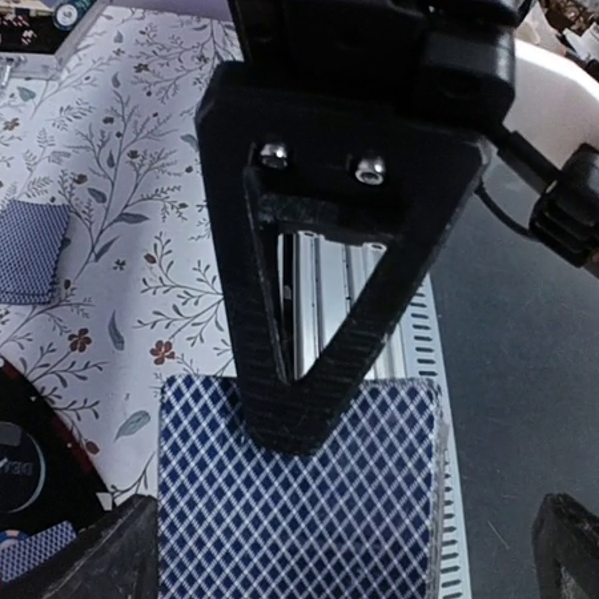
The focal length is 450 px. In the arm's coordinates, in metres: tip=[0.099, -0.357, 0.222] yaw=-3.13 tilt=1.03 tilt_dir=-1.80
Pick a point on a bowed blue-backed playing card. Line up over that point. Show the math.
Bowed blue-backed playing card: pixel (270, 535)
Where the gripper would land: (350, 525)
Offset right in the image ≈ -0.018 m
Offset up in the image ≈ -0.003 m
Image right, in the arm's axes = (cos(yaw), sin(yaw)) = (cos(-3.13), sin(-3.13)) = (-1.000, -0.012)
Image up, in the arm's axes = (-sin(yaw), cos(yaw)) = (0.012, -1.000)
Move = offset right × image right + offset up × image up = -0.018 × (-1.000, -0.012) + (-0.003) × (0.012, -1.000) = (0.018, 0.003) m
Target = tip + move = (0.099, -0.357) + (0.018, 0.003) = (0.117, -0.354) m
Length of the move = √(0.018² + 0.003²) = 0.018 m
Lined up before the move (within 0.02 m)? 0.018 < 0.02, so yes
